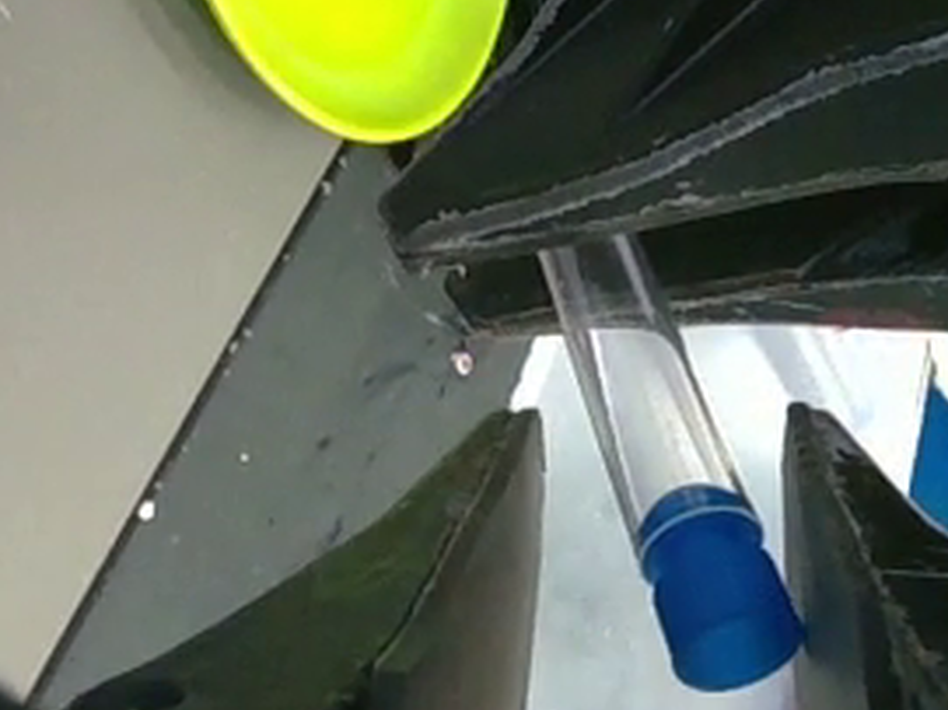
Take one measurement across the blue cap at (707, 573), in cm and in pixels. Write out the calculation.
Real size ≈ 1.9 cm
Opposite edges: (674, 490), (752, 685)
Size in the image = √((752 − 674)² + (685 − 490)²) = 210 px
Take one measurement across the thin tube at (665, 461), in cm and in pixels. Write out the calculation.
Real size ≈ 1.2 cm
Opposite edges: (609, 481), (721, 443)
Size in the image = √((721 − 609)² + (481 − 443)²) = 118 px
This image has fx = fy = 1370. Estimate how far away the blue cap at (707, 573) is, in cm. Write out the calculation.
Distance = focal length × real size ÷ size in the image = 1370 × 1.9 ÷ 210 = 12.4 cm
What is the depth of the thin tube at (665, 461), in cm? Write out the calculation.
Distance = focal length × real size ÷ size in the image = 1370 × 1.2 ÷ 118 = 13.9 cm
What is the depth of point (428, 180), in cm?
17.3
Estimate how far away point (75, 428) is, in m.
0.295
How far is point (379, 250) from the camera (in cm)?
39.3
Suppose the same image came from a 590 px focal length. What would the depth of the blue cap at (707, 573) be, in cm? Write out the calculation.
Distance = focal length × real size ÷ size in the image = 590 × 1.9 ÷ 210 = 5.3 cm
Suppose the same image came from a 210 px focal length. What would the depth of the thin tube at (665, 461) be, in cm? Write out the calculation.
Distance = focal length × real size ÷ size in the image = 210 × 1.2 ÷ 118 = 2.1 cm
